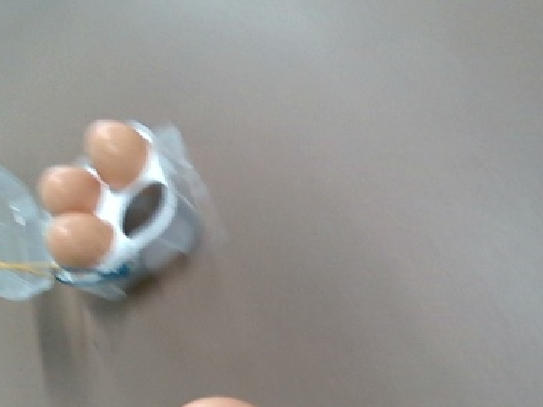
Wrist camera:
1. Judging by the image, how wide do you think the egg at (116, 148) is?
4.8 centimetres
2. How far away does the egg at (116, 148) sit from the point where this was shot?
36.9 centimetres
